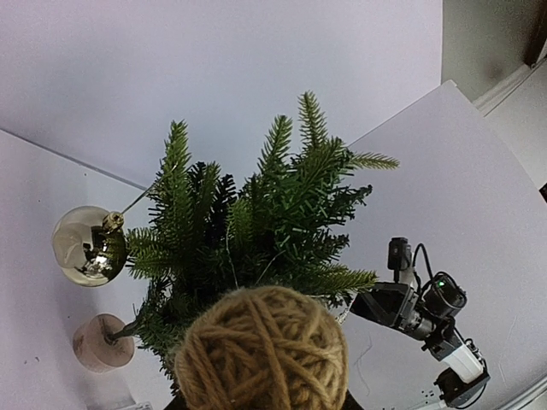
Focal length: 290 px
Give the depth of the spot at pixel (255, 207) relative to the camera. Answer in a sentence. The camera is 190 mm from the spot at pixel (255, 207).
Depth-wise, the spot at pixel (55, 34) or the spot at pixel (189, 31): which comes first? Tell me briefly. Going with the spot at pixel (55, 34).
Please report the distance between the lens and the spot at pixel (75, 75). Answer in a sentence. The spot at pixel (75, 75) sits about 379 mm away.
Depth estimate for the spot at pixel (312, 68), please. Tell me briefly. Looks like 604 mm.
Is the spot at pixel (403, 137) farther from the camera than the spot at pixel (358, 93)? Yes.
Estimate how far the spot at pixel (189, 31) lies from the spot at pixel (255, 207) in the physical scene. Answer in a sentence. My estimate is 384 mm.
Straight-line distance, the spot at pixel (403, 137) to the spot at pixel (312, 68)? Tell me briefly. Just about 468 mm.
